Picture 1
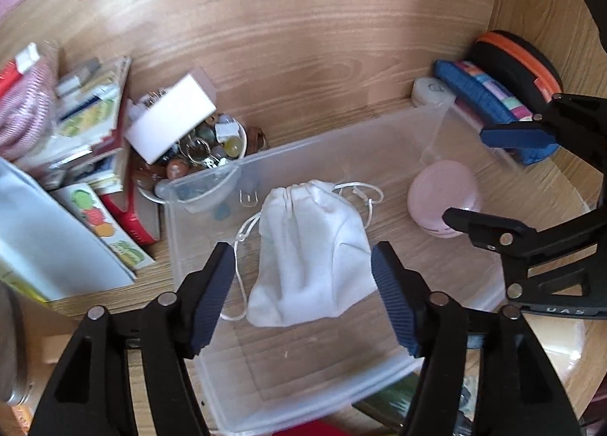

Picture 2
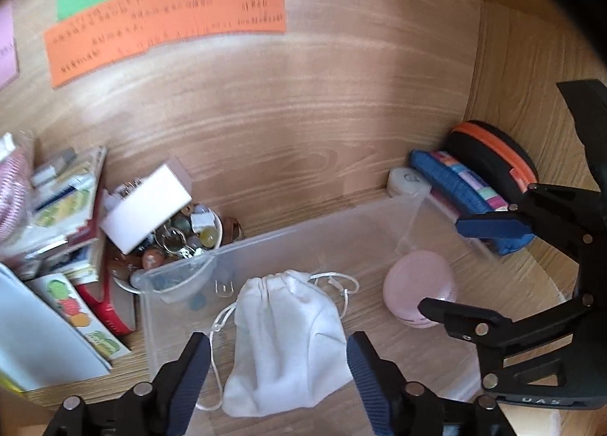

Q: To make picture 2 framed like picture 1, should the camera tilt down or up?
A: down
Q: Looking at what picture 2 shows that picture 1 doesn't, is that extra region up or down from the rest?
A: up
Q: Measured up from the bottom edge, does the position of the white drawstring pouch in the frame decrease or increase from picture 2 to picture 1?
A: increase
